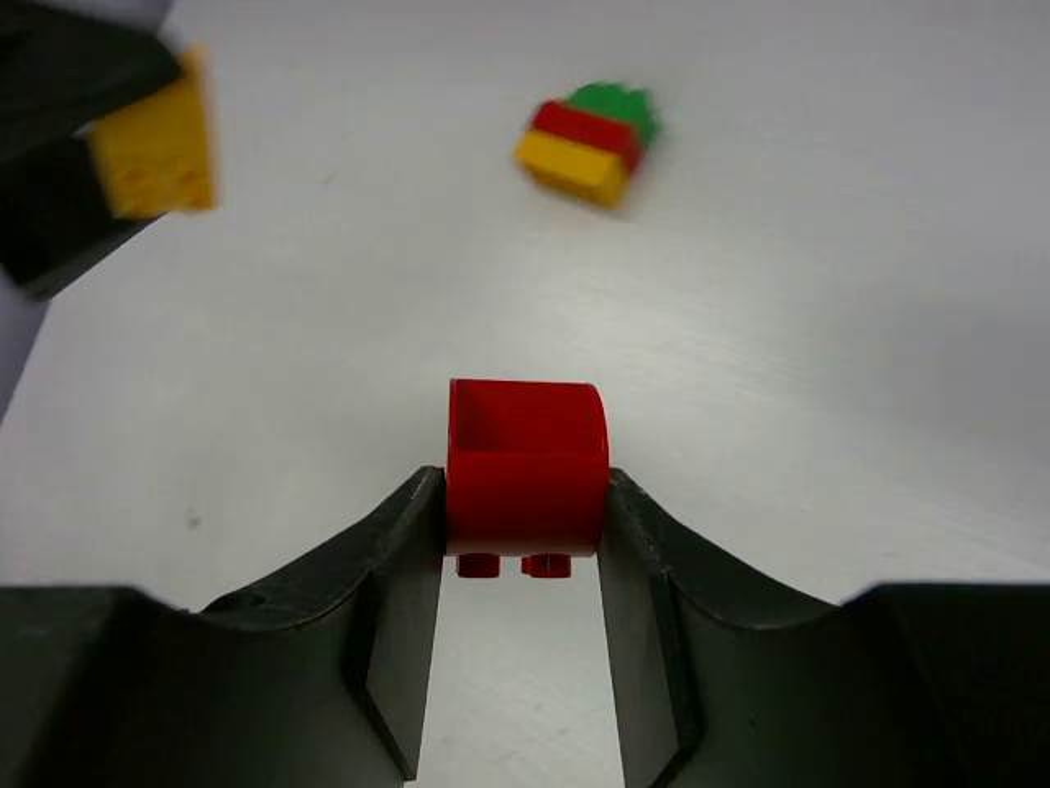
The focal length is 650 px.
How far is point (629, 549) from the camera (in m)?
0.097
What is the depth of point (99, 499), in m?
0.517
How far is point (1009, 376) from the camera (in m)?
0.285
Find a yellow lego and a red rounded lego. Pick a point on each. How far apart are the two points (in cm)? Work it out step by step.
Yellow lego: at (158, 142), depth ≈ 18.5 cm
Red rounded lego: at (525, 460), depth ≈ 13.1 cm
Difference in the image plane ≈ 13.6 cm
Depth difference = 18.5 - 13.1 = 5.4 cm
Distance = sqrt(difference in the image plane^2 + depth difference^2) = sqrt(13.6^2 + 5.4^2) = 14.6 cm
